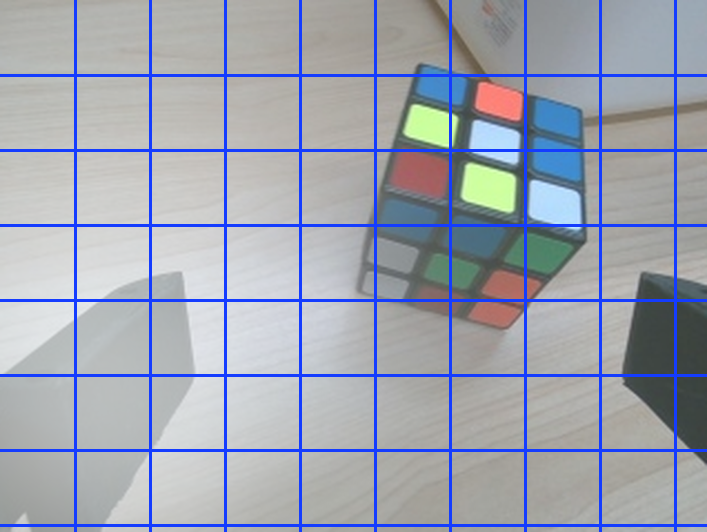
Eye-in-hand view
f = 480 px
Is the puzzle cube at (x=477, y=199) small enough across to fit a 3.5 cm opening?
Nope.

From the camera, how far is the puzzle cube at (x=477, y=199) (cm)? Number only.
12.7

